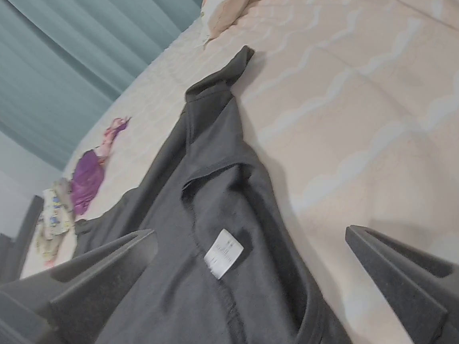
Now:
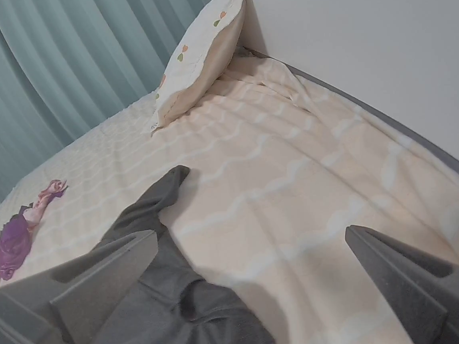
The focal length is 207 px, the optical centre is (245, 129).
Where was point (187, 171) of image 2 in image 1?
[253, 51]
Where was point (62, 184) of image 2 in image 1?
[124, 119]
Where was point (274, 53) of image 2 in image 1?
out of view
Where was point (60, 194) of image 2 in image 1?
[125, 125]
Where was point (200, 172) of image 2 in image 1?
[264, 51]
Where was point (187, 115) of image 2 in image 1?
[235, 24]
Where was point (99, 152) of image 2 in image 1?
[154, 83]
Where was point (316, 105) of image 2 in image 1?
out of view
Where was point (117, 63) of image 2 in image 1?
[149, 11]
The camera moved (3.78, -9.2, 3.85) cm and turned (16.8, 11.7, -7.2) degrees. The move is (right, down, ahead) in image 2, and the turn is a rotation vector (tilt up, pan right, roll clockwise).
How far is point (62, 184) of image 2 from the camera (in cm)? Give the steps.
Same point in image 1: (124, 119)
Lens distortion: too large to triangulate
Depth ~ 52.8 cm
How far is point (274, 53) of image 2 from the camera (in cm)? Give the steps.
Same point in image 1: out of view, so can't triangulate
Depth ~ 47.2 cm
